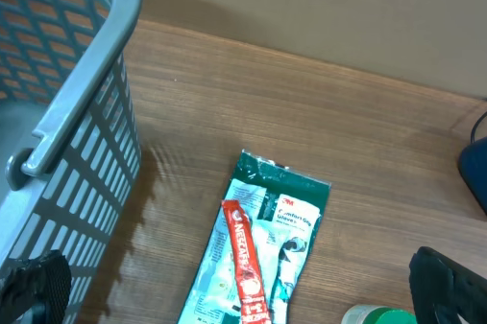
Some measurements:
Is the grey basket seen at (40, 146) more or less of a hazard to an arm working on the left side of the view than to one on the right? more
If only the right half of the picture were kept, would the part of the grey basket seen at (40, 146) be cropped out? yes
